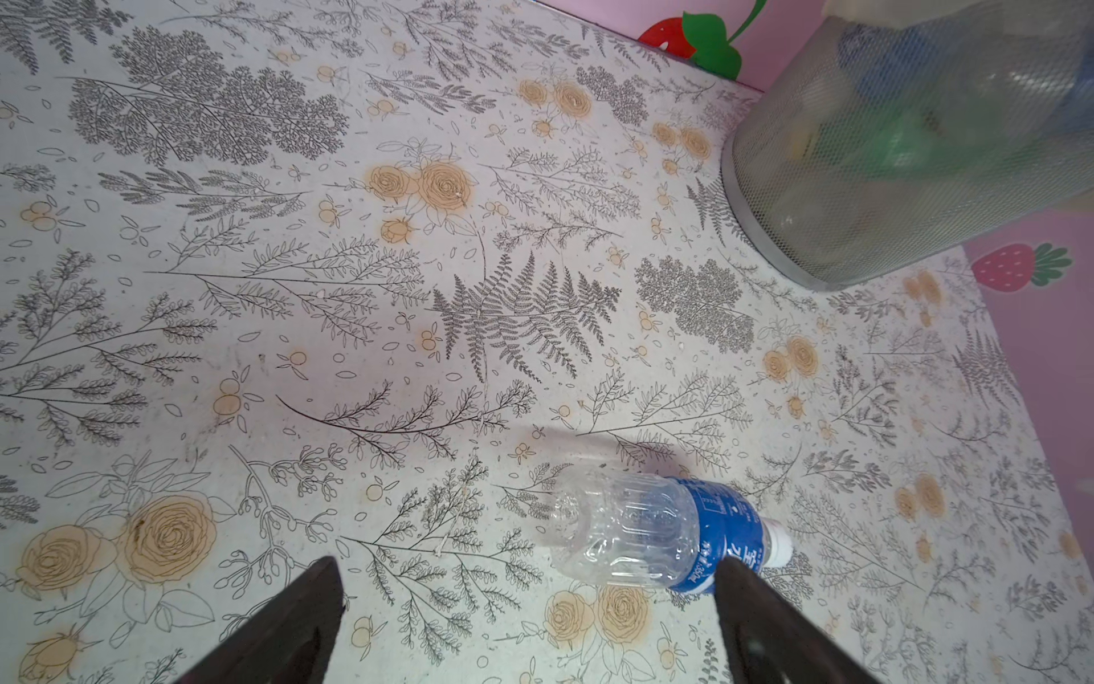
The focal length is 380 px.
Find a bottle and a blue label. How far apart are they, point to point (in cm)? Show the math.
Bottle: pixel (636, 528), depth ≈ 21.4 cm
Blue label: pixel (731, 528), depth ≈ 22.0 cm
Gap in the image plane ≈ 5.7 cm
Depth gap = 22.0 - 21.4 = 0.6 cm
Total distance = √(gap in the image plane² + depth gap²) = √(5.7² + 0.6²) = 5.7 cm
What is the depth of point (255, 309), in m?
0.234
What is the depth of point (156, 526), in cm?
19.2
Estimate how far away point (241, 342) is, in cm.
22.7
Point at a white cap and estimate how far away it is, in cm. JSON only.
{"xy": [780, 540], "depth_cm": 25.2}
